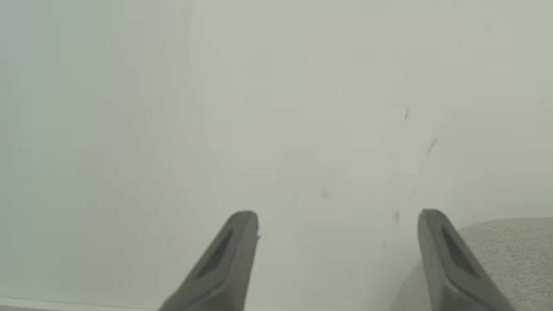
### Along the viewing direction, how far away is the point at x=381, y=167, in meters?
0.457

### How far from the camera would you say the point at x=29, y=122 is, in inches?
21.1

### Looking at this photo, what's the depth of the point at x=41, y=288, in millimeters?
626

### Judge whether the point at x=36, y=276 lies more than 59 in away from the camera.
no

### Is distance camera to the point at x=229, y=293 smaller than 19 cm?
yes

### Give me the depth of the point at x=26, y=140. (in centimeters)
54.4

